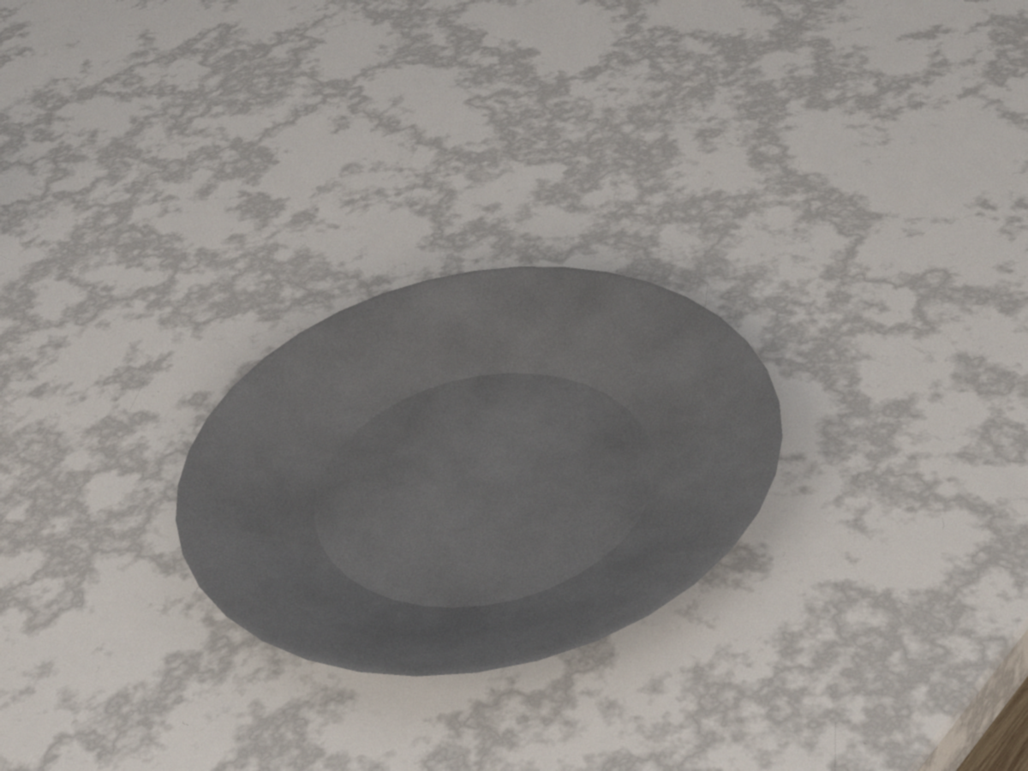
<question>checking depth order, the plate at 479,471 or point 140,275 nearer the camera?</question>
<answer>plate at 479,471</answer>
<question>Check the photo: how much farther is point 104,301 than point 718,548, in m?</question>
<answer>0.239</answer>
<question>How far does point 540,395 lie from the point of view of this shot, in m?</question>
<answer>0.751</answer>
<question>Point 698,192 or point 62,671: which one is nearer the camera?</question>
<answer>point 62,671</answer>
<question>What's the depth of point 656,747 in this frame, in m?</question>
<answer>0.597</answer>
<question>Distance between point 540,395 and the plate at 479,471 please
Give it in m.</question>
<answer>0.052</answer>
